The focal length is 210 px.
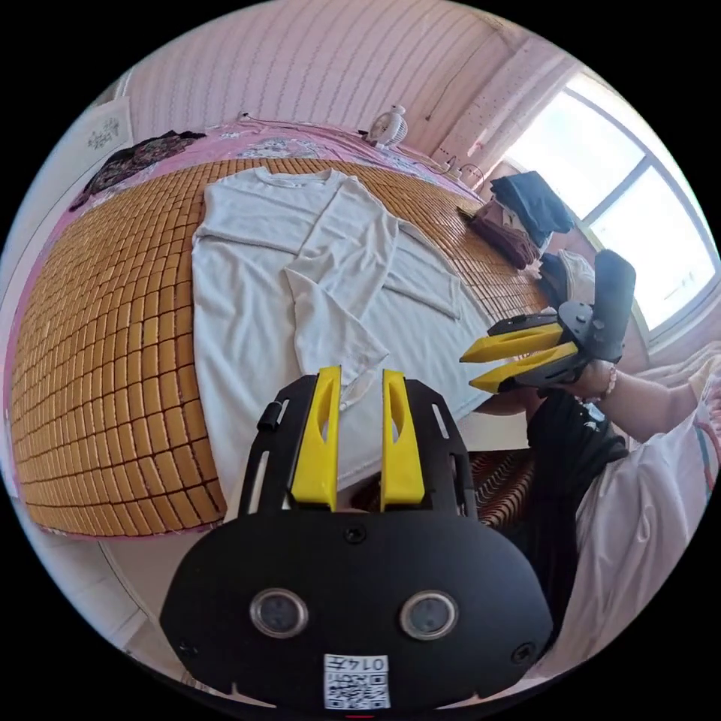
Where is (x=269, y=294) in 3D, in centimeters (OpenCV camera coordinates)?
(-12.5, -10.1, 26.1)

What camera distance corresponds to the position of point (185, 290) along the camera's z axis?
22.2 centimetres

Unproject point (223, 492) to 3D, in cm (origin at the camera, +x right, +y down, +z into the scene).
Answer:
(-14.2, 12.7, 16.7)

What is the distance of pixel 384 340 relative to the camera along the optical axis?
29.8 centimetres

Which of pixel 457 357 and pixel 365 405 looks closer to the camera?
pixel 365 405

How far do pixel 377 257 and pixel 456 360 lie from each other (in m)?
0.23

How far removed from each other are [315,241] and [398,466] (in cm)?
37.9

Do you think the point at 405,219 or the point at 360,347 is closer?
the point at 360,347

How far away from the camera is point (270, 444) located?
0.07m

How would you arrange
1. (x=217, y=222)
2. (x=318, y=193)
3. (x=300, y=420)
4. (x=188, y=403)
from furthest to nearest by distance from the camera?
(x=318, y=193)
(x=217, y=222)
(x=188, y=403)
(x=300, y=420)

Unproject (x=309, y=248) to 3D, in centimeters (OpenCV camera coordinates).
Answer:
(-8.8, -20.0, 31.6)

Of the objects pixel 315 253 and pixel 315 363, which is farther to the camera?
pixel 315 253

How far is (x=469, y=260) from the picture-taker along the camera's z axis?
0.51 meters

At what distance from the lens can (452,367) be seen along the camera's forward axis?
1.049 ft

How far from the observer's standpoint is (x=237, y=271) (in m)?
0.25

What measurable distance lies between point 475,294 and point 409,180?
681 millimetres

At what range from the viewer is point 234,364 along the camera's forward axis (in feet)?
0.70

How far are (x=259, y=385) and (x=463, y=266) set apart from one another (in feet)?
1.78

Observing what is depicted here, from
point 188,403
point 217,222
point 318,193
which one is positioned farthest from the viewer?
point 318,193

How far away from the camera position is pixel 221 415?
0.620 feet

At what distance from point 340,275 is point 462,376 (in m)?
0.25

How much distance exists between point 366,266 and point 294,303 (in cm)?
15.5

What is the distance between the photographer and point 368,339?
288 millimetres
